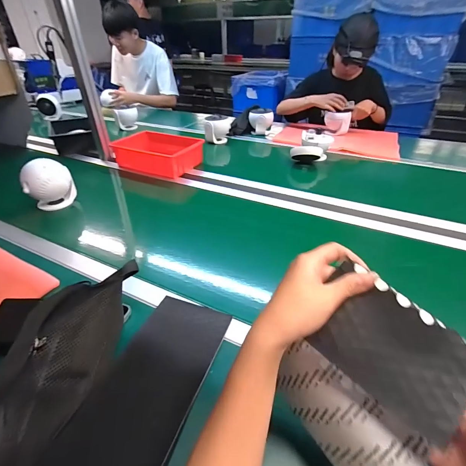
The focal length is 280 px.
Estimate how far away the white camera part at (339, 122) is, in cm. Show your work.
Endpoints: (324, 121), (351, 121)
True size ≈ 12.6 cm
Size in pixels = 351 - 324 = 27 px
Distance = focal length × true size / size in pixels = 280 × 12.6 / 27 = 130.7 cm
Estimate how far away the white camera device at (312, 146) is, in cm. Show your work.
Endpoints: (290, 157), (333, 138)
True size ≈ 18.1 cm
Size in pixels = √((333 - 290)² + (157 - 138)²) = 47 px
Distance = focal length × true size / size in pixels = 280 × 18.1 / 47 = 107.8 cm
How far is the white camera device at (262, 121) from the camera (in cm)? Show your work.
Endpoints: (261, 108), (261, 135)
True size ≈ 13.3 cm
Size in pixels = 135 - 108 = 27 px
Distance = focal length × true size / size in pixels = 280 × 13.3 / 27 = 137.9 cm
